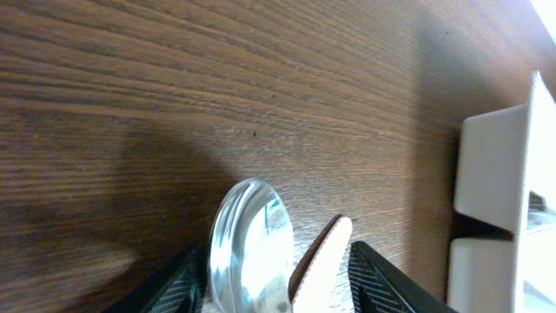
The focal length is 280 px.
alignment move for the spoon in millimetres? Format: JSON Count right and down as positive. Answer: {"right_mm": -8, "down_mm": -2}
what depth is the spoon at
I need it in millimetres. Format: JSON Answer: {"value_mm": 98}
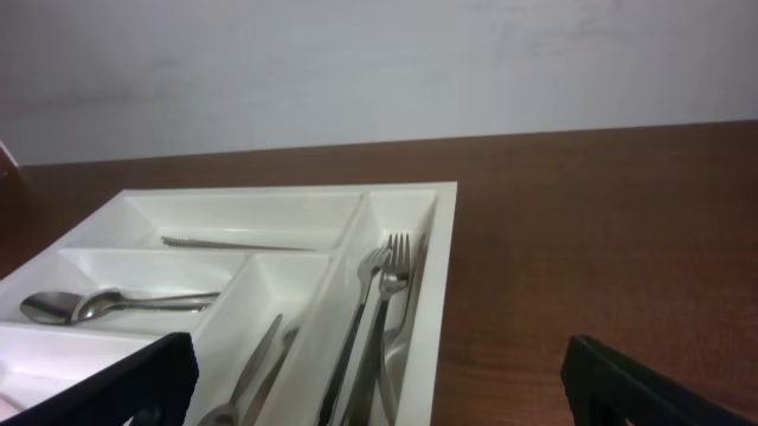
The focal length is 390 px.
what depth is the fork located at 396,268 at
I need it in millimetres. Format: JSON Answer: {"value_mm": 354}
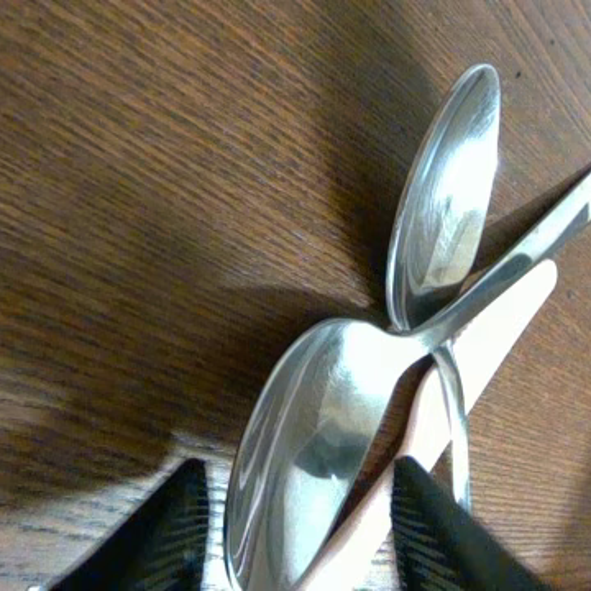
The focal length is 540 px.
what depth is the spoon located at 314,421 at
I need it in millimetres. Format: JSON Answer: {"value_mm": 102}
